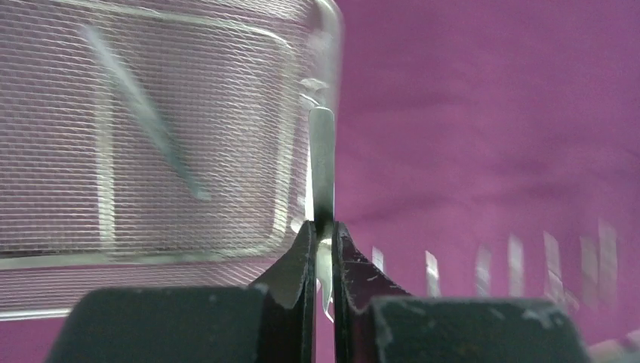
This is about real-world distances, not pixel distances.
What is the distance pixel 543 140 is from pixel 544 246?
0.484 feet

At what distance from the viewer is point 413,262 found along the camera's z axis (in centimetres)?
38.7

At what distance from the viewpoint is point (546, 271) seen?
1.485 ft

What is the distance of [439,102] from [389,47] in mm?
82

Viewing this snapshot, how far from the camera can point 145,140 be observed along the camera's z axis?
281 millimetres

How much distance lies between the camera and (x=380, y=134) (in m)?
0.34

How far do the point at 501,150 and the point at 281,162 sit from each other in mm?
263

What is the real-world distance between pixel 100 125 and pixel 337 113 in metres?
0.21

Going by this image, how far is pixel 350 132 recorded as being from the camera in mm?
331

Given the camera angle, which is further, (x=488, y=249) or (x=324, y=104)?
(x=488, y=249)

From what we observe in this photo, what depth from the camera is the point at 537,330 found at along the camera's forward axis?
0.101 feet

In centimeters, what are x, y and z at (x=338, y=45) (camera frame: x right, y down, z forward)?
(1.3, -12.9, 31.0)

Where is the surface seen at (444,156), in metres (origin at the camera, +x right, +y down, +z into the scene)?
(0.135, -0.028, 0.367)

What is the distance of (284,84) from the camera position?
302mm

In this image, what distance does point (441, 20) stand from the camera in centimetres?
33.2

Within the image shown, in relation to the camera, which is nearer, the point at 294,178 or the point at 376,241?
the point at 294,178

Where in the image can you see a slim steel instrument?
[322, 159]

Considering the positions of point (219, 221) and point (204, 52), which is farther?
point (219, 221)
